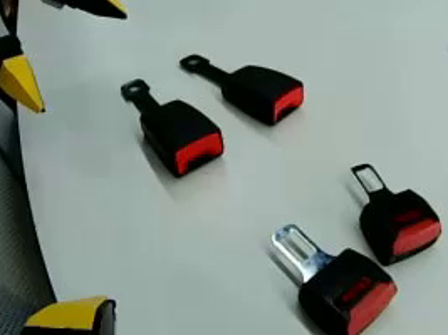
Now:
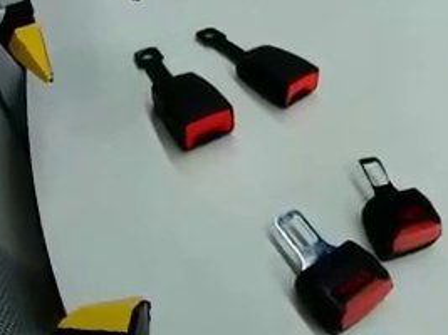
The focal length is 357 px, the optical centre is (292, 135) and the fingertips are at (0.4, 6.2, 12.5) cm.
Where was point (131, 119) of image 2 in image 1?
[123, 150]
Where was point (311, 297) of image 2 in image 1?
[315, 308]
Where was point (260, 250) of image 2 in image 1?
[261, 266]
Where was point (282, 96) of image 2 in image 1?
[269, 114]
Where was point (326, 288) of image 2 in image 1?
[329, 298]
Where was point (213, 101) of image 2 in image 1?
[202, 125]
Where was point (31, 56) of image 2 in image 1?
[21, 87]
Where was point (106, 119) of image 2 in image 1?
[98, 152]
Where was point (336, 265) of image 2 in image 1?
[337, 274]
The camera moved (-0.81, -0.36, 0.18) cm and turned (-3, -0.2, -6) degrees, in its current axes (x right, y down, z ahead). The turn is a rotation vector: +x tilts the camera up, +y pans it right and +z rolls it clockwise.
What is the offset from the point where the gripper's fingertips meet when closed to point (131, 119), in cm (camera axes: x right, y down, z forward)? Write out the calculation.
Match in image 1: (123, 150)
Lens distortion: too large to triangulate
Depth ≈ 30.2 cm
Right of the camera ≈ -14.7 cm
Down from the camera ≈ -1.4 cm
From the fingertips = (right, down, depth) - fingertips = (-14.7, -1.4, 30.2) - (0.4, 6.2, 12.5) = (-15.1, -7.6, 17.7) cm
Between the fingers? no
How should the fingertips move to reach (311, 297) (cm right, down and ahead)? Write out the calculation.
Match in image 1: (315, 308)
Lens distortion: too large to triangulate
Depth ≈ 20.6 cm
Right of the camera ≈ 1.1 cm
Down from the camera ≈ 10.1 cm
From the fingertips = (right, down, depth) - fingertips = (1.1, 10.1, 20.6) - (0.4, 6.2, 12.5) = (0.7, 3.9, 8.1) cm
Between the fingers? no
